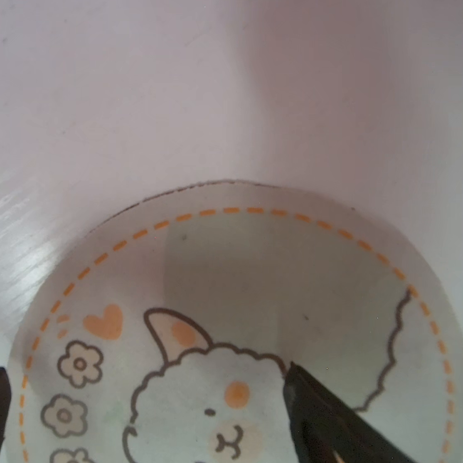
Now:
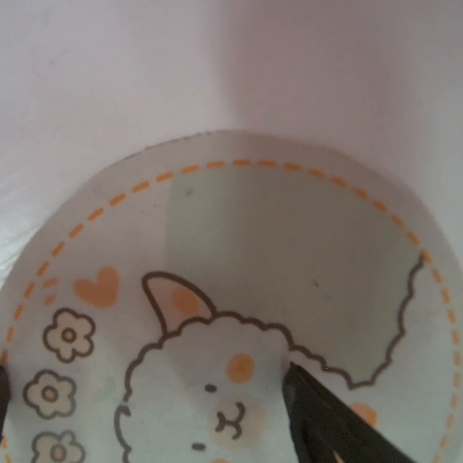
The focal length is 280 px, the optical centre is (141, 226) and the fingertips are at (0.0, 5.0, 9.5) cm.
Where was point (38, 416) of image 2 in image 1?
[54, 435]
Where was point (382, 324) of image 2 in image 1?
[372, 354]
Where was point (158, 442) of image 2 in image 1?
[163, 460]
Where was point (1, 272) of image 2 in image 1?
[20, 310]
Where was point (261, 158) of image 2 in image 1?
[249, 205]
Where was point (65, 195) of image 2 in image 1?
[74, 243]
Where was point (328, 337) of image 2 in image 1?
[320, 366]
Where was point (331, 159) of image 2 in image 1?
[316, 204]
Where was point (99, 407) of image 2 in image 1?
[108, 428]
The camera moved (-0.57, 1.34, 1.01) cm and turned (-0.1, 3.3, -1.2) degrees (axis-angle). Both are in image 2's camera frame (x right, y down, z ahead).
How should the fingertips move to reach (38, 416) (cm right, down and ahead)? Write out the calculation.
Match in image 1: (54, 435)
Lens distortion: small, but non-square pixels can throw off triangulation
Depth ≈ 9.7 cm
Right of the camera ≈ -3.6 cm
Down from the camera ≈ 6.2 cm
Offset = (right, down, depth) − fingertips = (-3.6, 6.2, 9.7) − (0.0, 5.0, 9.5) = (-3.6, 1.2, 0.2) cm
Between the fingers? maybe
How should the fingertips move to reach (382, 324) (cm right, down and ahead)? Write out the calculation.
Match in image 1: (372, 354)
Lens distortion: small
Without the rotation = (372, 354) rotated by (0.1, -3.3, 1.2) degrees = (343, 352)
Shift in x = 343 − 382 = -39 px
Pixels from centre = 343 − 141 = 202 px
Depth = (focal length × move right − pixels from centre × move ahead) / shift = (280 × (-0.57) − 202 × 1.01) / (-39) = (-159.6 − 204.02) / (-39) = -363.62 / (-39) = 9.3 cm
Right of the camera ≈ 8.0 cm
Down from the camera ≈ 3.1 cm
Offset = (right, down, depth) − fingertips = (8.0, 3.1, 9.3) − (0.0, 5.0, 9.5) = (8.0, -1.9, -0.2) cm
Between the fingers? no
